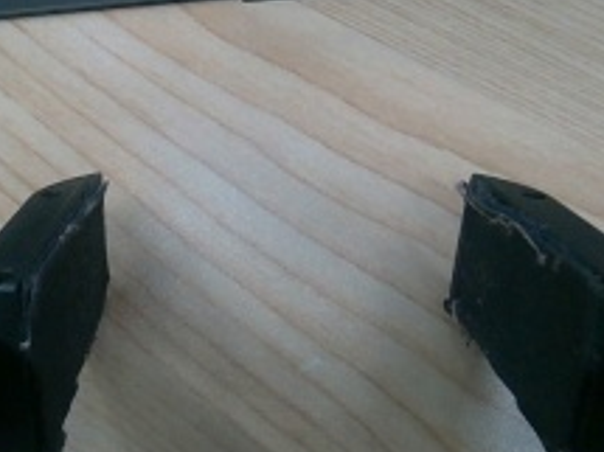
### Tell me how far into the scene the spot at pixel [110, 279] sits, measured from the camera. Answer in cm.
11

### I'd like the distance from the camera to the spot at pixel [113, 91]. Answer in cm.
12

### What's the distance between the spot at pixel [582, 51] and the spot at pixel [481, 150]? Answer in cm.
4

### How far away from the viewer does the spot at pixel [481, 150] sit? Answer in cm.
13

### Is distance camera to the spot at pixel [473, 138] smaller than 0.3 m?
yes

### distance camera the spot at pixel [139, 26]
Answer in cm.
13

